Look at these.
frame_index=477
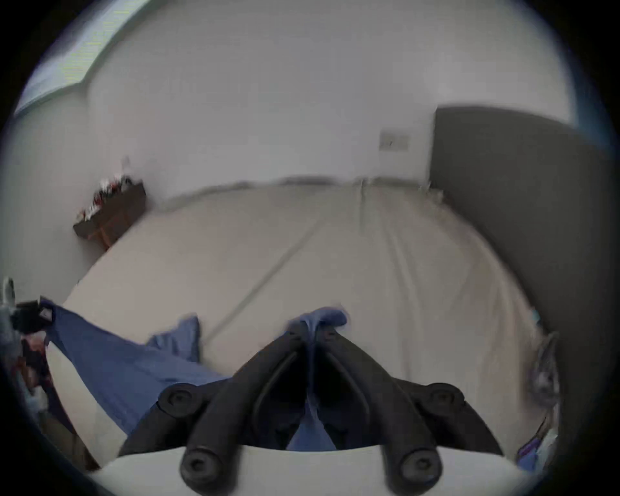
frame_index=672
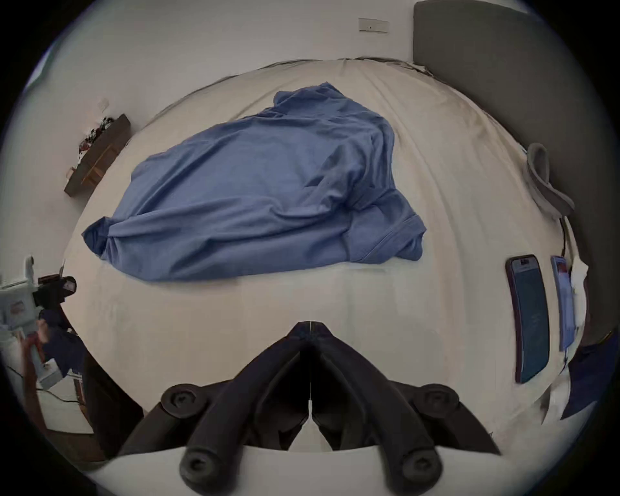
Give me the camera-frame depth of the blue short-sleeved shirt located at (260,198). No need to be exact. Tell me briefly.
Around 8 inches.

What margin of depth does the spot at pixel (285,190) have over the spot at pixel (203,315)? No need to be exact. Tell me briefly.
Looks like 2 inches.

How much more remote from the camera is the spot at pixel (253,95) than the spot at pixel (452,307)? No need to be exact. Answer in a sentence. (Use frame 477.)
I'd say 18 inches.

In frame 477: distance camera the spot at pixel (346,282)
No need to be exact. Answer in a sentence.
I'd estimate 17 inches.

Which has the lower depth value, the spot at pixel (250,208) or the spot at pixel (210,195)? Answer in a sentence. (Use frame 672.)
The spot at pixel (250,208) is the nearer one.

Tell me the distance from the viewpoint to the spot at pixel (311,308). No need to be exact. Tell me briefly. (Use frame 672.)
Depth: 6 inches.

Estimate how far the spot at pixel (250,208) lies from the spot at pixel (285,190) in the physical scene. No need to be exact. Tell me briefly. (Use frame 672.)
~2 inches

